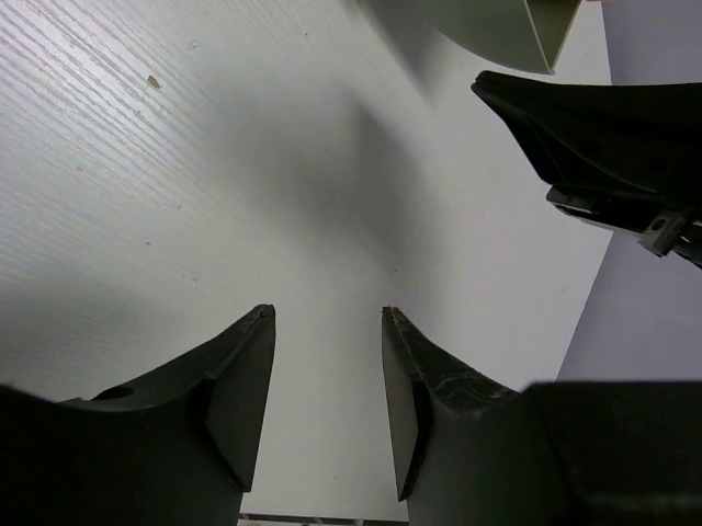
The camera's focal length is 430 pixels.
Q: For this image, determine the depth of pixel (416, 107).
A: Pixel (416, 107) sits 34.6 cm from the camera.
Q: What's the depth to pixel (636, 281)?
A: The distance from the camera to pixel (636, 281) is 86.1 cm.
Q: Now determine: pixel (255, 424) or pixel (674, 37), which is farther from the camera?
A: Comparing pixel (255, 424) with pixel (674, 37), the object at greater depth is pixel (674, 37).
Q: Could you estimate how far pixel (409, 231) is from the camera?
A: The distance between the lens and pixel (409, 231) is 37.9 cm.
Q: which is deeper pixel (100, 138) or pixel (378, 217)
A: Out of pixel (100, 138) and pixel (378, 217), the one further from the camera is pixel (378, 217).
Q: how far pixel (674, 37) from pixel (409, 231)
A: Going straight from pixel (674, 37) to pixel (409, 231) covers 53.4 cm.
